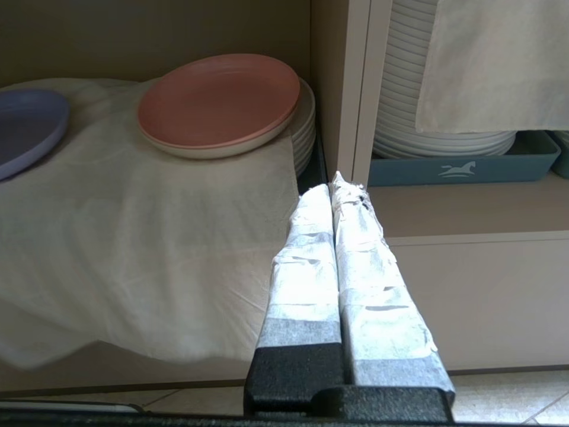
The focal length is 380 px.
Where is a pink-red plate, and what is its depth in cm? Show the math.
Position in the image: (223, 101)
Opposite edges: (138, 120), (299, 92)
Apparent span = √((299 − 138)² + (120 − 92)²) = 163 px
Real span ≈ 18.0 cm
Depth = focal length × real span ÷ apparent span = 380 × 18.0 ÷ 163 = 42.0 cm
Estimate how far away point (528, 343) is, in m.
0.588
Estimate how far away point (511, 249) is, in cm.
42.6
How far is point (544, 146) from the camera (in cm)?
44.8
